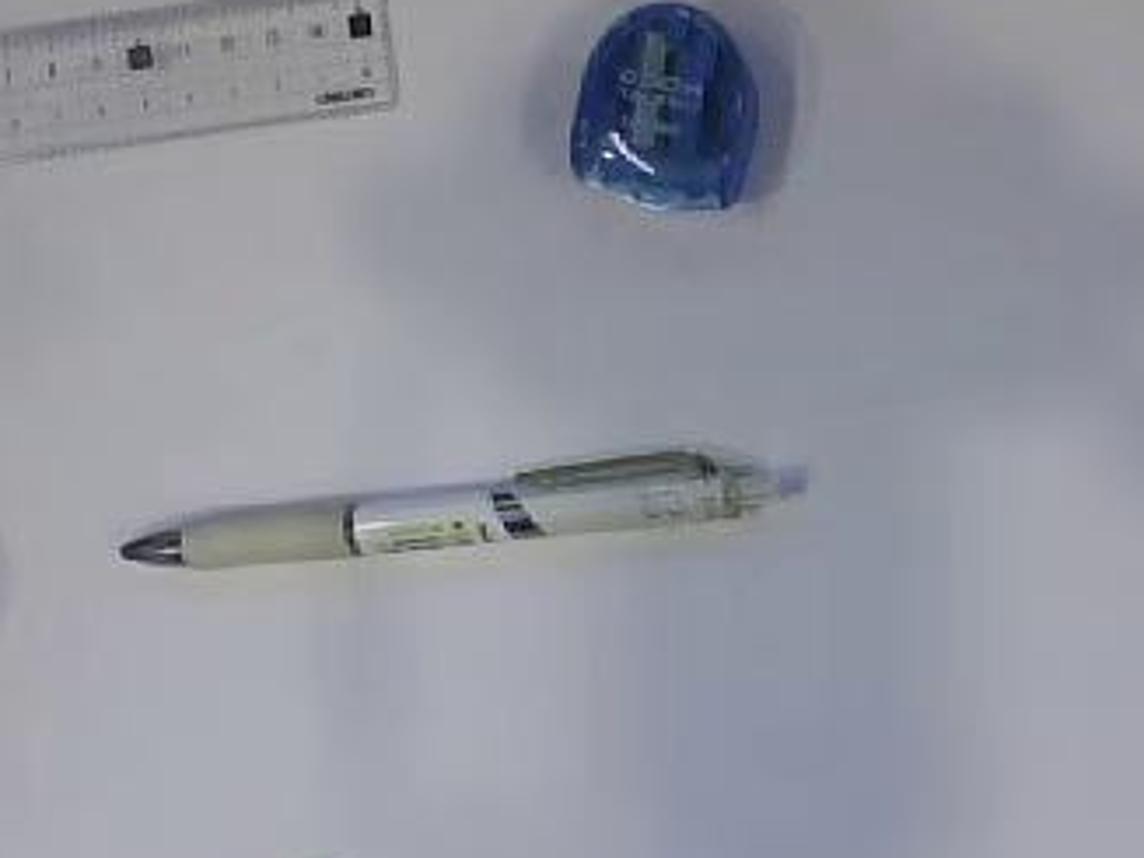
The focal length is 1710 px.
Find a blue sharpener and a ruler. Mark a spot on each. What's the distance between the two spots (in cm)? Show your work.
Blue sharpener: pixel (666, 96), depth ~ 35.4 cm
Ruler: pixel (302, 54), depth ~ 38.5 cm
Difference in the image plane ~ 8.5 cm
Depth difference = 38.5 - 35.4 = 3.1 cm
Distance = sqrt(difference in the image plane**2 + depth difference**2) = sqrt(8.5**2 + 3.1**2) = 9.0 cm
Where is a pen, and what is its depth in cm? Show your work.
Position in the image: (666, 485)
Opposite edges: (130, 540), (802, 475)
Apparent size = sqrt((802 - 130)**2 + (540 - 475)**2) = 675 px
Actual size ~ 15.0 cm
Depth = focal length * actual size / apparent size = 1710 * 15.0 / 675 = 38.0 cm
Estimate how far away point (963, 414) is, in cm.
36.2
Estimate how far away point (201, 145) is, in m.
0.39
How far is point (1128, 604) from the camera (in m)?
0.36
